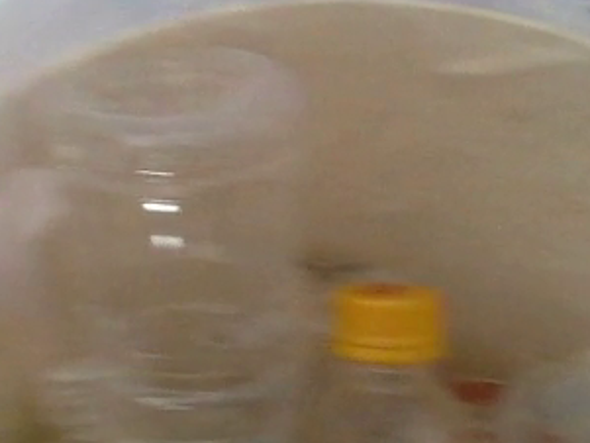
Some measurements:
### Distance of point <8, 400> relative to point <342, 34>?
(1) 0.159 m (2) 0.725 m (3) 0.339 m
1

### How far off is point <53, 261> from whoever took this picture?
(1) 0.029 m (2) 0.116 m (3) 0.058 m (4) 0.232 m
4

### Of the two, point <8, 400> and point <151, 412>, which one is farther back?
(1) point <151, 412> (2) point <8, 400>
2

